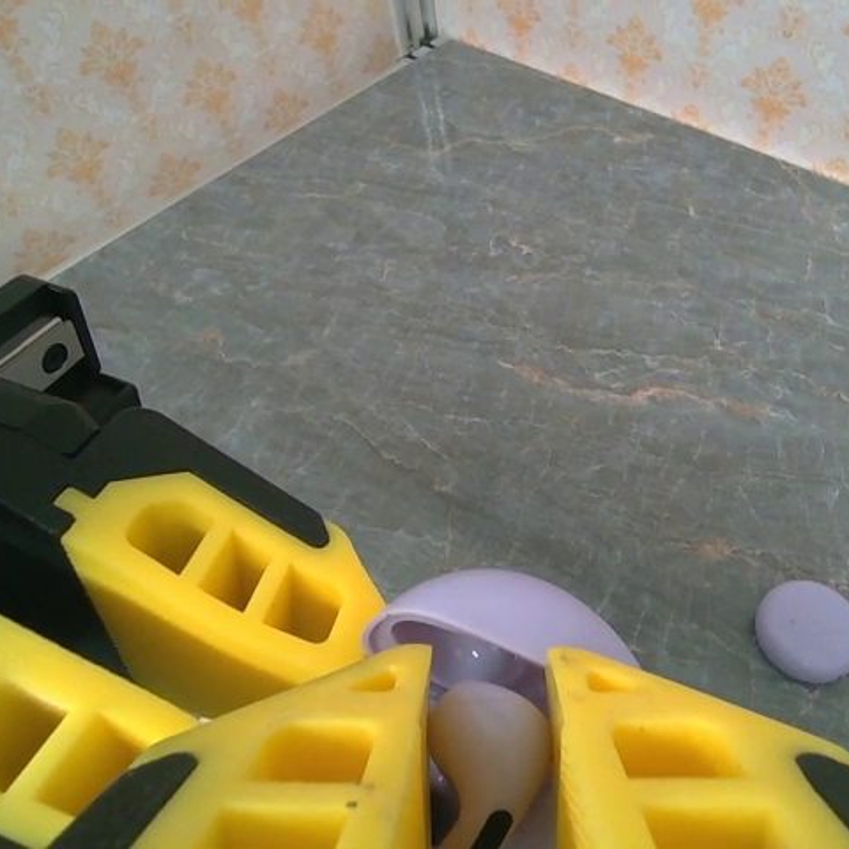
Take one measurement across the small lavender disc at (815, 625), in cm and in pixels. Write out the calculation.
Real size ≈ 4.8 cm
Edge pixels: (775, 665), (843, 598)
Apparent size = √((843 - 775)² + (665 - 598)²) = 95 px
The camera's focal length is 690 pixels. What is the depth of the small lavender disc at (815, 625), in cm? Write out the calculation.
Depth = focal length · real size / apparent size = 690 · 4.8 / 95 = 34.9 cm
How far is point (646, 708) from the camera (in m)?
0.072
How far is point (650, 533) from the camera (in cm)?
38.9
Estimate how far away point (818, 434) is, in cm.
41.8
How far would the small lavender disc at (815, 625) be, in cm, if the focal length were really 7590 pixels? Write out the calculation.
Depth = focal length · real size / apparent size = 7590 · 4.8 / 95 = 383.5 cm
